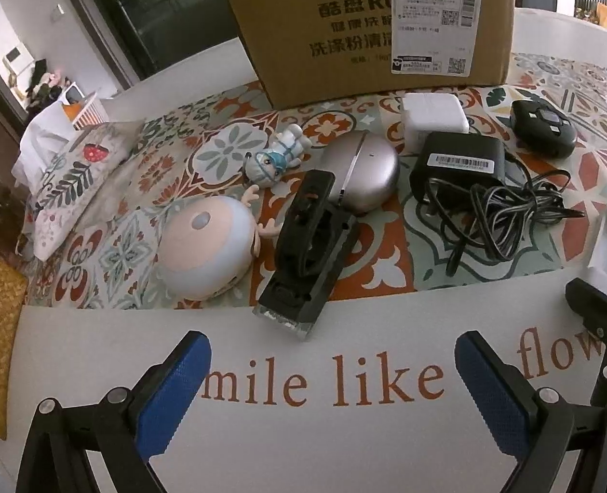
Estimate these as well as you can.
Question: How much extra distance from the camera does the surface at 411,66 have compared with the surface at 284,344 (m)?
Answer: About 0.058 m

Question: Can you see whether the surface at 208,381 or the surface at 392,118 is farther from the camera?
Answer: The surface at 392,118

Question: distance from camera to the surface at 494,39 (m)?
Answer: About 0.168 m

